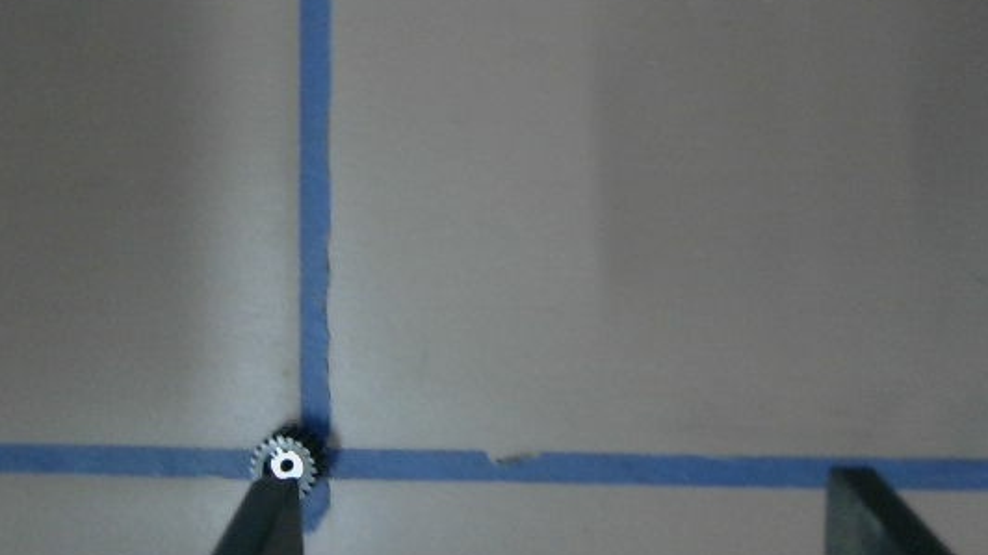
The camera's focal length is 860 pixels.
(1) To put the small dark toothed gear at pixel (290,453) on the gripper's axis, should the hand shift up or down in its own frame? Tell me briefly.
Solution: You'd move down.
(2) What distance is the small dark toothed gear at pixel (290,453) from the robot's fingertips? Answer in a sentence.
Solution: The small dark toothed gear at pixel (290,453) sits 137 mm from the gripper's fingertips.
